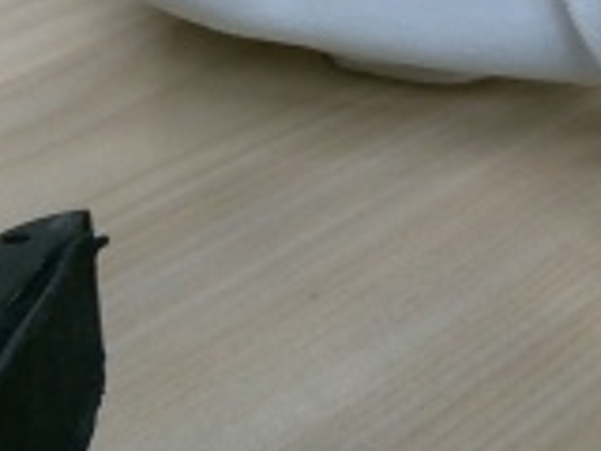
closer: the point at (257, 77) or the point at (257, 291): The point at (257, 291)
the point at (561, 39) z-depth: 7.0in
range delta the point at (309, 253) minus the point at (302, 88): -1.1in
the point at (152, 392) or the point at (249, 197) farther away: The point at (249, 197)
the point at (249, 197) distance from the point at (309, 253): 0.8in
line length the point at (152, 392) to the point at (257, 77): 3.4in
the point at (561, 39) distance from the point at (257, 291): 3.4in
